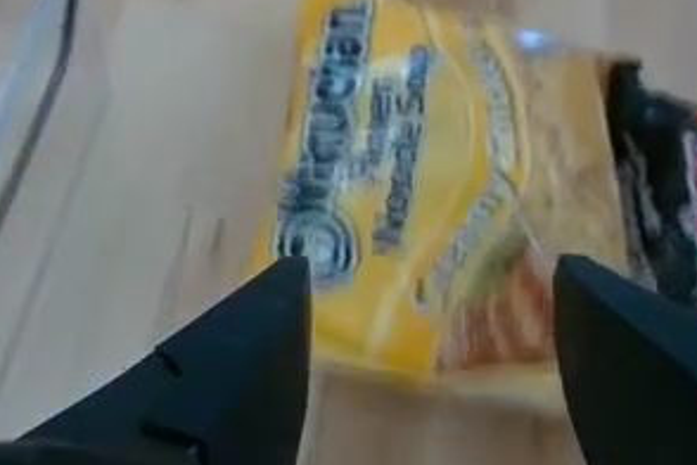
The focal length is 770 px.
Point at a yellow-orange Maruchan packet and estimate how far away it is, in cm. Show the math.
Position in the image: (444, 160)
Opposite edges: (279, 163), (621, 230)
Apparent span = √((621 − 279)² + (230 − 163)²) = 349 px
Real span ≈ 9.8 cm
Distance from the camera = focal length × real span / apparent span = 770 × 9.8 / 349 = 21.6 cm
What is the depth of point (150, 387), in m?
0.067
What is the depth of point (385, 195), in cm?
21.2
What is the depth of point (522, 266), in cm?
20.7
